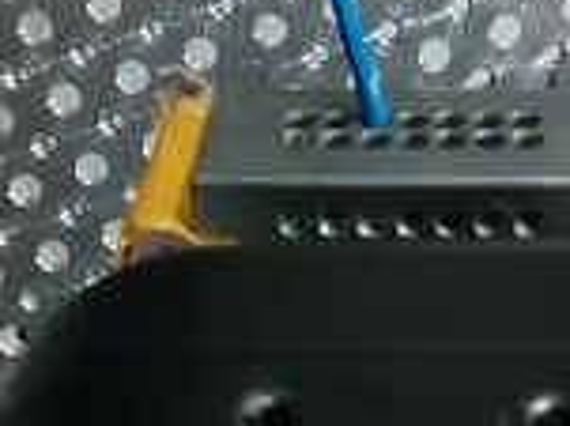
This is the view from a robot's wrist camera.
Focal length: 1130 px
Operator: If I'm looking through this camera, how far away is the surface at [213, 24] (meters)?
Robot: about 0.307 meters
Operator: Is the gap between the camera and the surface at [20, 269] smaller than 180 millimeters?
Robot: no
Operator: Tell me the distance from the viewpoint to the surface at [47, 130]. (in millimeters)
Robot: about 319 millimeters
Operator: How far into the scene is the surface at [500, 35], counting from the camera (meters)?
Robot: about 0.299 meters
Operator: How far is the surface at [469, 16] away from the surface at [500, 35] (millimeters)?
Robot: about 10 millimeters
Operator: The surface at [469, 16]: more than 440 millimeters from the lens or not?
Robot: no
